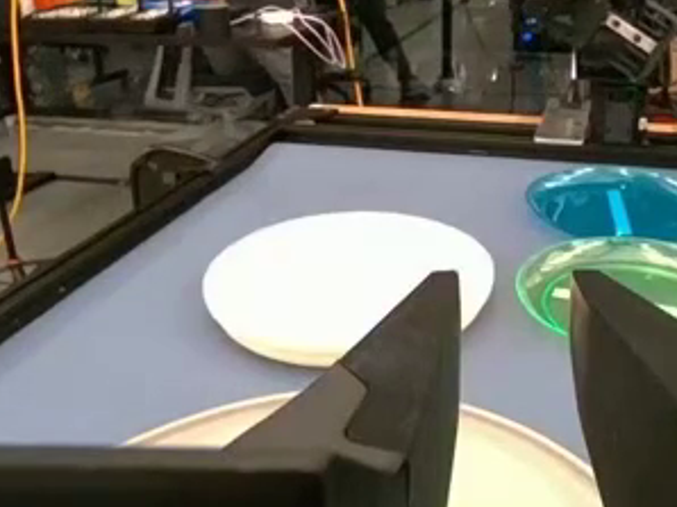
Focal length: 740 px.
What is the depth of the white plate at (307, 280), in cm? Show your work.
Actual size ≈ 18.4 cm
Edge pixels: (215, 319), (479, 244)
Apparent size = √((479 - 215)² + (319 - 244)²) = 274 px
Depth = focal length × actual size / apparent size = 740 × 18.4 / 274 = 49.7 cm
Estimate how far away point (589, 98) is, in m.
0.820
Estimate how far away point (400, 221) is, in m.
0.557
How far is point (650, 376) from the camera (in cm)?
7.3
